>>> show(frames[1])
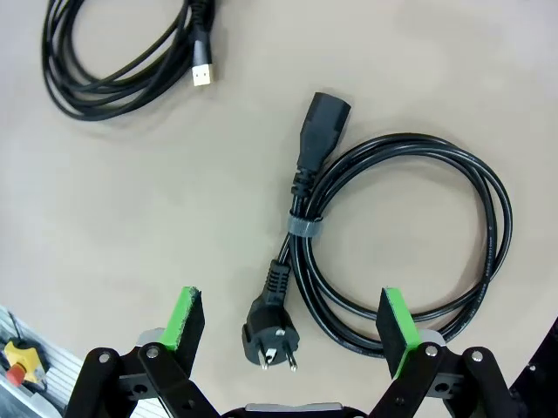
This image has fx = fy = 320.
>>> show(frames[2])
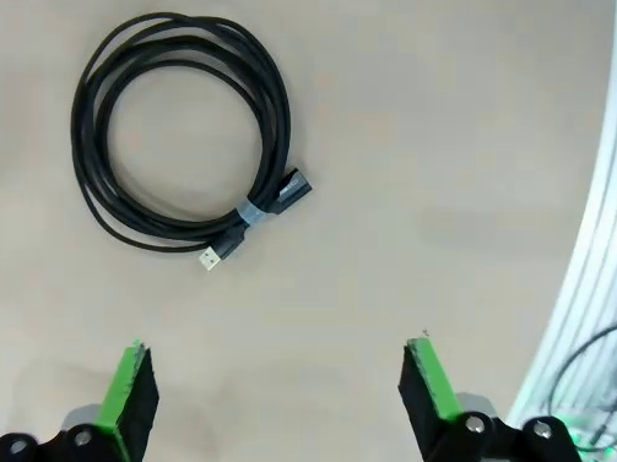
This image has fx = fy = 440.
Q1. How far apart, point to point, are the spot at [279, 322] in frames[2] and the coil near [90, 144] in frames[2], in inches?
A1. about 7.4 inches

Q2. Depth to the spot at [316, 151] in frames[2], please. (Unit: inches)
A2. about 11.5 inches

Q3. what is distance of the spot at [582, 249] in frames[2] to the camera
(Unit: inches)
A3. about 18.5 inches

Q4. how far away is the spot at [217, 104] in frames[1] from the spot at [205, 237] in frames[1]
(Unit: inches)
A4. about 3.5 inches

